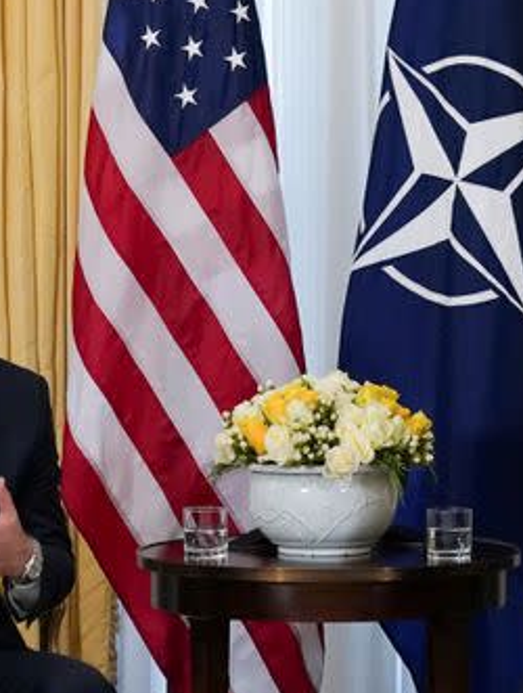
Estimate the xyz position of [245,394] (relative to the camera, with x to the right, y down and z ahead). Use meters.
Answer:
(-0.03, 0.10, 5.00)

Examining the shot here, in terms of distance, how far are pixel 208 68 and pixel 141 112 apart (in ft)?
0.58

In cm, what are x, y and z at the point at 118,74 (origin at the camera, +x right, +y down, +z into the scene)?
(-31, -59, 505)

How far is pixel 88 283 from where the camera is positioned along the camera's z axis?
197 inches

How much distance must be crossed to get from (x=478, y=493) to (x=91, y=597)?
106 cm

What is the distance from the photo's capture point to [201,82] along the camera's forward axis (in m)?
5.07

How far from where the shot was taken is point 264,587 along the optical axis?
14.0ft

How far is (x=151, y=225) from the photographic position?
5.01 meters

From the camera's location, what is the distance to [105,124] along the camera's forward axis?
5041 mm

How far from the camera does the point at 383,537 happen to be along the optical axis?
4721 millimetres

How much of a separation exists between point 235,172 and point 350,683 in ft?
4.53

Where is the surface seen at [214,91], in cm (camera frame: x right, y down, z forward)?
(-10, -55, 507)

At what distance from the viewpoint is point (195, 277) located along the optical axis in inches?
197

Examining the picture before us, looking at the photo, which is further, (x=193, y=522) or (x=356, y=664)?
(x=356, y=664)

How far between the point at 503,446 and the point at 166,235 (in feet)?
2.79

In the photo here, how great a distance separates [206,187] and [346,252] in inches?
29.3

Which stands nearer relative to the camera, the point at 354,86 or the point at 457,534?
the point at 457,534

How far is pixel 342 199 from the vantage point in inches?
224

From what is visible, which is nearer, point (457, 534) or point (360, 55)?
point (457, 534)

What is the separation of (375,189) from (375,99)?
2.31ft

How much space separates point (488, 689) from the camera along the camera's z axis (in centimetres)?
501
